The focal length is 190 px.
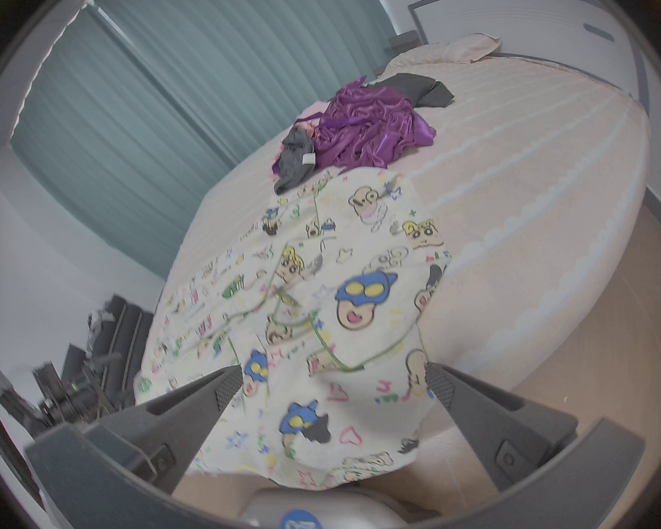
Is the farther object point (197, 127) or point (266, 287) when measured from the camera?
point (197, 127)

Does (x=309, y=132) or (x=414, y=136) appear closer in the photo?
(x=414, y=136)

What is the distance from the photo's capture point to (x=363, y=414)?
0.122 m

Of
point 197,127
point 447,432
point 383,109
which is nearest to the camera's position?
point 447,432

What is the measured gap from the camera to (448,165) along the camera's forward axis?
22.9cm

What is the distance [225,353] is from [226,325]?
4.2 cm

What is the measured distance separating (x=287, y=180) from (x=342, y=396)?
416 millimetres

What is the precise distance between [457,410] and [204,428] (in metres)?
0.101

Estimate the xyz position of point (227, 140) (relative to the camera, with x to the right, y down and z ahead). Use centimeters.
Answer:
(-79.6, -97.4, 124.3)

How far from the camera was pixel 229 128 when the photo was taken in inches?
46.97

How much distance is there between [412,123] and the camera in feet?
0.865

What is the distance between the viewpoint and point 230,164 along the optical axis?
4.594 ft

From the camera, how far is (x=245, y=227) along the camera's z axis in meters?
0.428

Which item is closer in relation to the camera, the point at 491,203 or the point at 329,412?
the point at 329,412

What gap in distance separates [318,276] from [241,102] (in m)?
1.630

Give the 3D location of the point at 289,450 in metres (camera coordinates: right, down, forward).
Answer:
(-0.036, 0.164, 0.126)

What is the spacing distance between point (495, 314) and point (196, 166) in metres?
1.919

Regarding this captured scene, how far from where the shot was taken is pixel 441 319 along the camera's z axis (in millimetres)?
137

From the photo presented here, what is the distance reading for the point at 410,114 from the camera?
10.38 inches

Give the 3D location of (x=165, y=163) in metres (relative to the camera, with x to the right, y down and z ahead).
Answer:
(-1.348, -0.848, 1.176)

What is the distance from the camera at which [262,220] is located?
1.162ft

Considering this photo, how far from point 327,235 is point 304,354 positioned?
0.154 meters

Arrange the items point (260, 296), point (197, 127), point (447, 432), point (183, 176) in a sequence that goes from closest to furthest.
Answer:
point (447, 432)
point (260, 296)
point (197, 127)
point (183, 176)
